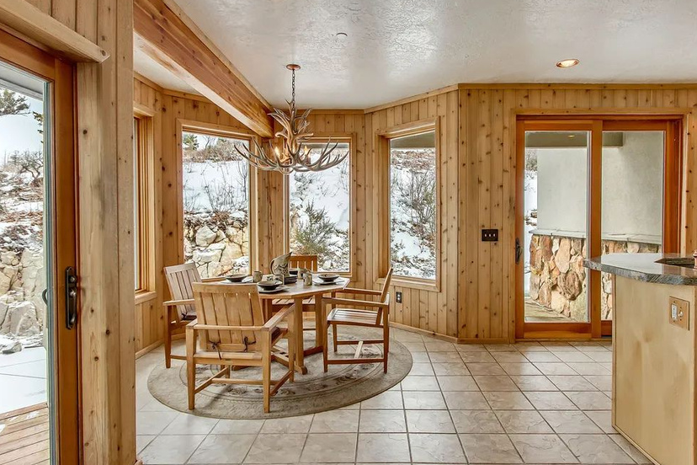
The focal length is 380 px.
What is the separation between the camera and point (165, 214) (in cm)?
416

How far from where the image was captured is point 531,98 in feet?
12.3

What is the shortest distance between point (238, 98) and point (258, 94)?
2.20 feet

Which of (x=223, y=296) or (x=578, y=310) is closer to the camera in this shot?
(x=223, y=296)

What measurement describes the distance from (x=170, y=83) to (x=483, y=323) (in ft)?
13.3

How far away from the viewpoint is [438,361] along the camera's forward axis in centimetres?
344

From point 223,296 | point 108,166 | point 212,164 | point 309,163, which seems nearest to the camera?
point 108,166

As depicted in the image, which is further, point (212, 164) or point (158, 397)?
point (212, 164)

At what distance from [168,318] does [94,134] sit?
1.98 m

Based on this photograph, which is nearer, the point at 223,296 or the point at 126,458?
the point at 126,458

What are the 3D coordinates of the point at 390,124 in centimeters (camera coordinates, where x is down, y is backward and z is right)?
(-134, -459, 53)

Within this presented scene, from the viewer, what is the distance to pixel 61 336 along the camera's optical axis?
1749 mm

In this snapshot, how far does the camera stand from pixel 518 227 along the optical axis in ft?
12.8

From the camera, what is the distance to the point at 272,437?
2.38 m

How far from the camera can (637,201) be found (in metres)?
3.80

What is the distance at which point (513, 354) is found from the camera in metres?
3.58

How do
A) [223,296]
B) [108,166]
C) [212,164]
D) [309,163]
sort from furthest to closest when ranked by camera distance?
1. [212,164]
2. [309,163]
3. [223,296]
4. [108,166]

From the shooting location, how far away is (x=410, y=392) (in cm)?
286

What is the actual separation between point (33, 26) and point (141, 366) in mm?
2955

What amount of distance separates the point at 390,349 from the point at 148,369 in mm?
2176

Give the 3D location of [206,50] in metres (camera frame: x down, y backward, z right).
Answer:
(-1.41, -2.99, -1.09)

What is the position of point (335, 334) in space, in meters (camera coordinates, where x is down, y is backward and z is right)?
(0.96, -3.60, -0.11)

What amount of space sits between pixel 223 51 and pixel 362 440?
10.0 ft
